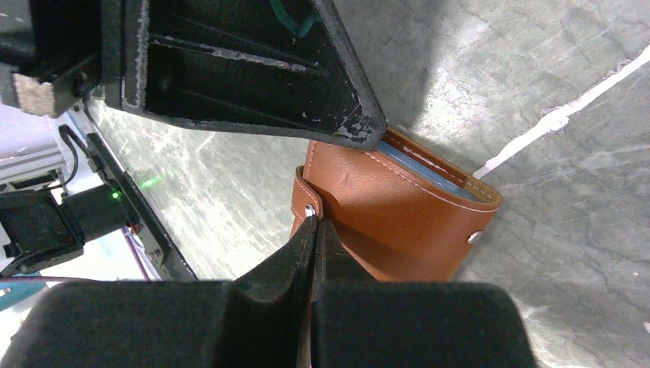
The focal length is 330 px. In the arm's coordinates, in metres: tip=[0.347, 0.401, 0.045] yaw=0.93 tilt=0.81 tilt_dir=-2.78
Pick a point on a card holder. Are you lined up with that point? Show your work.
Card holder: pixel (409, 208)
Spot straight below the gripper: (357, 200)
Gap right in the image ≈ 0.038 m
Gap up in the image ≈ 0.019 m, ignoring height (the point only appears below the landing spot because of the viewpoint)
Image right, in the arm's axes = (cos(yaw), sin(yaw)) = (cos(0.93), sin(0.93)) = (0.598, 0.802)
Image up, in the arm's axes = (-sin(yaw), cos(yaw)) = (-0.802, 0.598)
Move = gap right × image right + gap up × image up = 0.038 × (0.598, 0.802) + 0.019 × (-0.802, 0.598) = (0.007, 0.042) m
New position = tip + move = (0.347, 0.401) + (0.007, 0.042) = (0.354, 0.443) m
Distance to move = √(0.007² + 0.042²) = 0.043 m
Lined up (within 0.02 m)? 0.043 ≥ 0.02, so no
